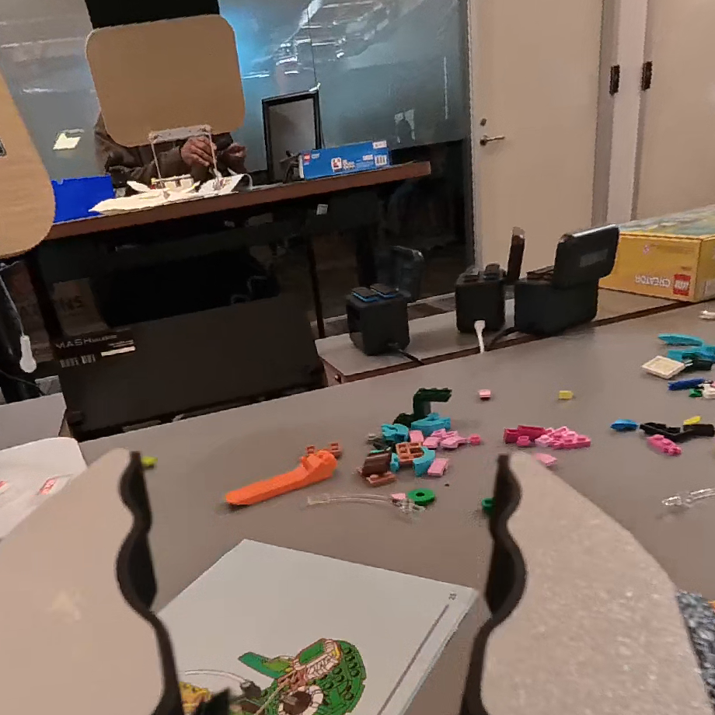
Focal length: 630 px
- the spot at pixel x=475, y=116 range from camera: 426.3cm
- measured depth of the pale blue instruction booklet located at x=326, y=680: 21.0cm
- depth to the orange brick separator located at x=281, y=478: 37.2cm
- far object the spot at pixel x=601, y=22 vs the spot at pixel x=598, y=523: the spot at pixel x=601, y=22
